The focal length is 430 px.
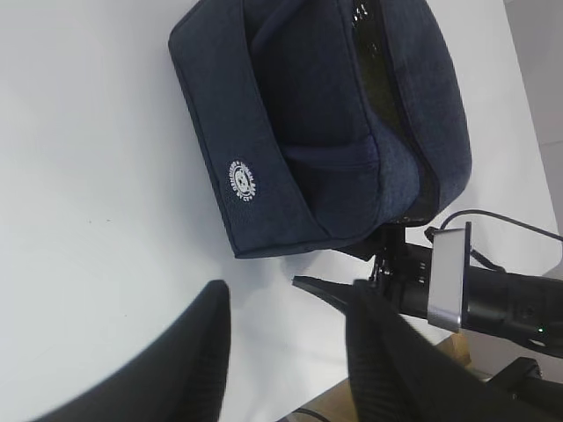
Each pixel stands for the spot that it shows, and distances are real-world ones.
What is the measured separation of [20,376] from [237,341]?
14.5cm

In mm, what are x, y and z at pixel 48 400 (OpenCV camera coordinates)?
(-140, 120, 259)

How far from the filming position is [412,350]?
8.2 cm

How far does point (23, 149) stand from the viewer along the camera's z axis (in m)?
0.264

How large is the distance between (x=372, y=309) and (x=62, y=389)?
0.243 meters

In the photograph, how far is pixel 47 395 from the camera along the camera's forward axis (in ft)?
0.848

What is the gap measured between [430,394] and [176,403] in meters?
0.039

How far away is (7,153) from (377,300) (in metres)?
0.250

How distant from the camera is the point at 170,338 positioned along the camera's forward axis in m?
0.086

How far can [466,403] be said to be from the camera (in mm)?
65

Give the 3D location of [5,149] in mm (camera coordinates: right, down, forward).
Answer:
(-166, -29, 260)

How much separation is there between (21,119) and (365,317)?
0.256m

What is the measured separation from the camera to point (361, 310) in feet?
0.333

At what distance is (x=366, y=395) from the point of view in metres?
0.099

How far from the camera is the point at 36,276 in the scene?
263 mm

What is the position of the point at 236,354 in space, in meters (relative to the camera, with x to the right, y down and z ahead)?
(-0.037, 0.122, 0.338)

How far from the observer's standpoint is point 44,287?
0.870 feet
